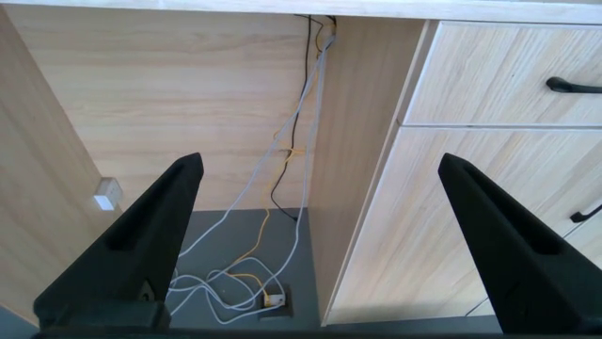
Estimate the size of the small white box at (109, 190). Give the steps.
Actual size: about 10.8 cm
Edge pixels: (101, 209), (115, 179)
Size in the image = sqrt((115 - 101)^2 + (209 - 179)^2) = 33 px
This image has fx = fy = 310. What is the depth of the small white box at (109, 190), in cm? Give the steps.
Depth = focal length * actual size / size in the image = 310 * 10.8 / 33 = 101.5 cm
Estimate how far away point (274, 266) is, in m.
1.12
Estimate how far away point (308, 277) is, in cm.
111.0
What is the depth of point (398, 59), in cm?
37.4
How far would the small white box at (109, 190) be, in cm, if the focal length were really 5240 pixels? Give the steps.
Depth = focal length * actual size / size in the image = 5240 * 10.8 / 33 = 1714.9 cm
